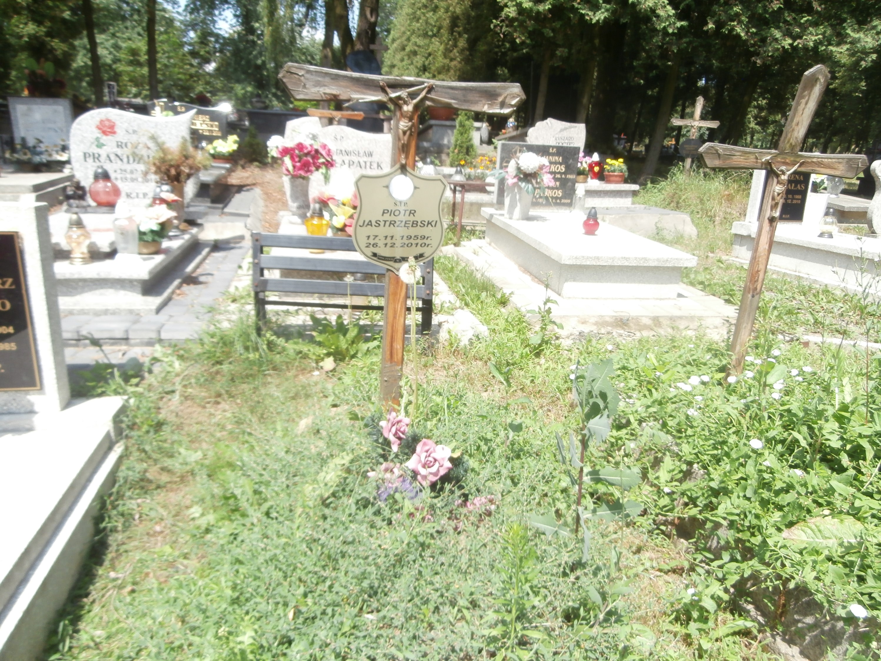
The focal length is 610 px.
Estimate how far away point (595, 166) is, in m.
6.375
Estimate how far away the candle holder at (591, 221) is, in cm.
444.4
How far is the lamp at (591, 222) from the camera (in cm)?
444.4
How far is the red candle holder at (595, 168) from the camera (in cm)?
645.0
